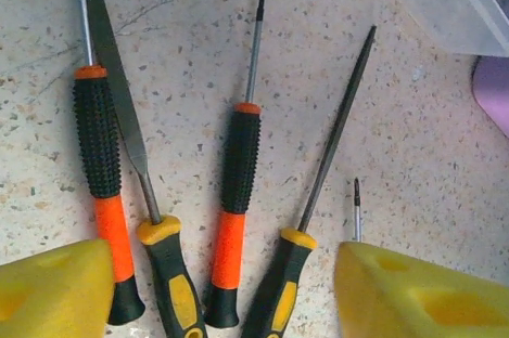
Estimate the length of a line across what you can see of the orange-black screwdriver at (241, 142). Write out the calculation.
Real span ≈ 14.0 cm
Opposite edges: (220, 328), (258, 3)
Span in the image = √((258 − 220)² + (328 − 3)²) = 327 px
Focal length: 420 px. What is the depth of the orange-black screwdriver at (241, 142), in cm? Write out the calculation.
Depth = focal length × real span / span in the image = 420 × 14.0 / 327 = 18.0 cm
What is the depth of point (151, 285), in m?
0.172
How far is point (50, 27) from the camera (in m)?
0.145
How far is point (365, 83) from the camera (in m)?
0.222
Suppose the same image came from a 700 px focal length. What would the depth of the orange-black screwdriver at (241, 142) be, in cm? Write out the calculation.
Depth = focal length × real span / span in the image = 700 × 14.0 / 327 = 30.0 cm
